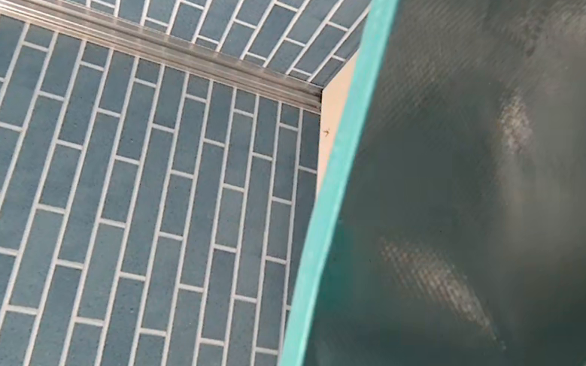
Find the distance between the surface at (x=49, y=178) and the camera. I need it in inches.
27.0 in
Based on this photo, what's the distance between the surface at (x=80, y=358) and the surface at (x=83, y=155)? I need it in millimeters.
259 mm
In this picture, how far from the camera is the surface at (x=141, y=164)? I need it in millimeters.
745 mm
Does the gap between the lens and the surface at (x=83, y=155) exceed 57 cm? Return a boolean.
true
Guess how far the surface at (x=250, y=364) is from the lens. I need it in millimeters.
720 mm
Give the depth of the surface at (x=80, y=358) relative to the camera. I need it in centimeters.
63.3 cm
